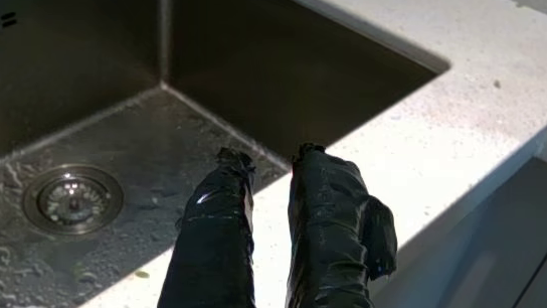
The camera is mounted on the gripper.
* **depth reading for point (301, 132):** 0.791 m
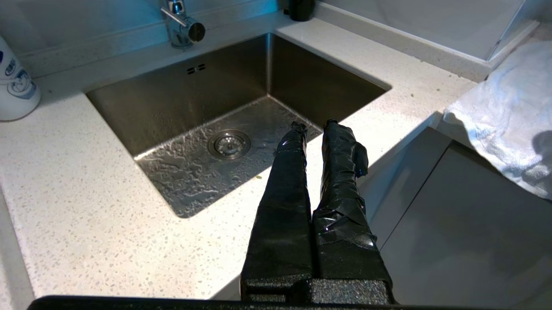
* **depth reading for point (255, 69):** 0.821 m
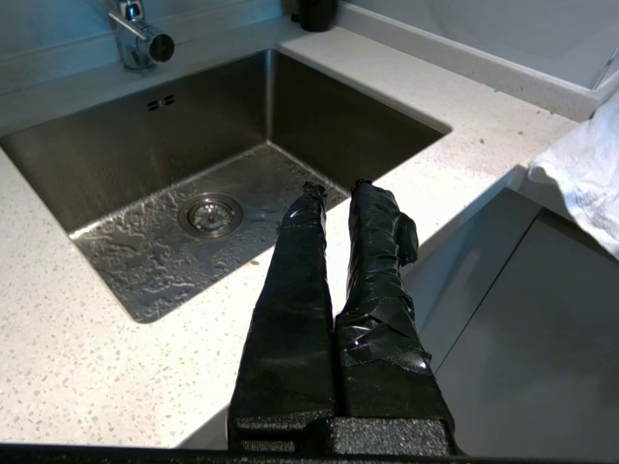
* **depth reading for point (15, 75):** 0.585 m
